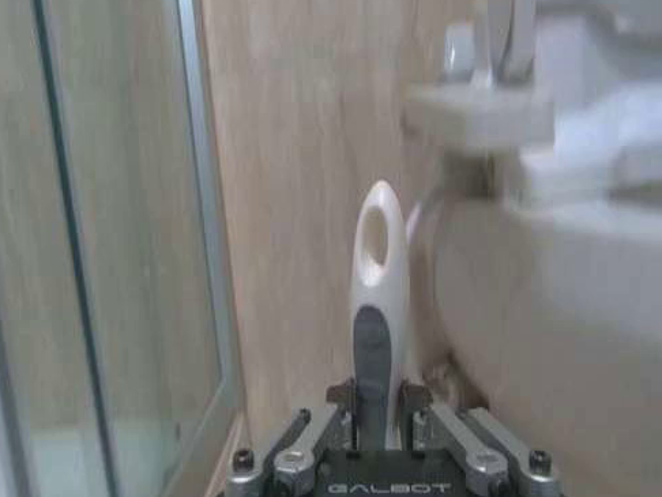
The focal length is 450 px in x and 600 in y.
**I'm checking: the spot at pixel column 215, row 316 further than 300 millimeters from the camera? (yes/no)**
yes

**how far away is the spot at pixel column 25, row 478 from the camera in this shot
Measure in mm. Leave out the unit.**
352

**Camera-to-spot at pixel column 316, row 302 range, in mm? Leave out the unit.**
773

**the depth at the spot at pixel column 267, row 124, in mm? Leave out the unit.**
775

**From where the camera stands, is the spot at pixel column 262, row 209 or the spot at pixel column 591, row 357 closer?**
spot at pixel column 591, row 357

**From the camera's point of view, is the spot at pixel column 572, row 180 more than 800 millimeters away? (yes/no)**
no

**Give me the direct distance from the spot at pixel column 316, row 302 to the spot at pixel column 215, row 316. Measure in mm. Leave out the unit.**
167

